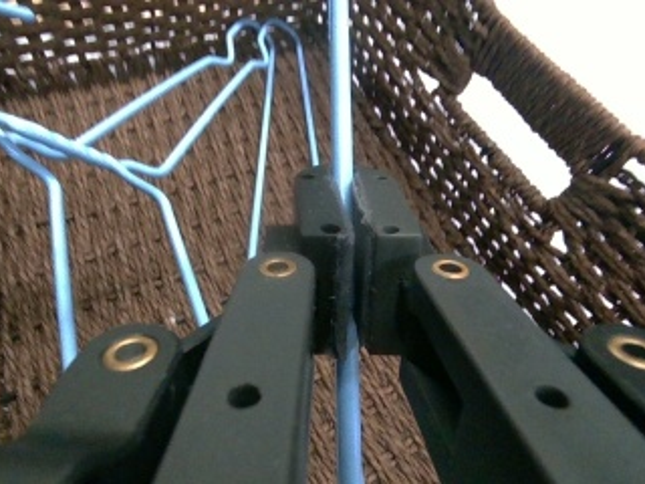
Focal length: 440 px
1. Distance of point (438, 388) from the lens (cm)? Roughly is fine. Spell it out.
eight centimetres
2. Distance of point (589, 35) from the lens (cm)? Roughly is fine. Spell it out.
forty-seven centimetres
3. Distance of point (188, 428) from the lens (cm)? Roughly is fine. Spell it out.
five centimetres
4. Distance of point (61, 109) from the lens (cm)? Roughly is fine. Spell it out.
twenty-five centimetres
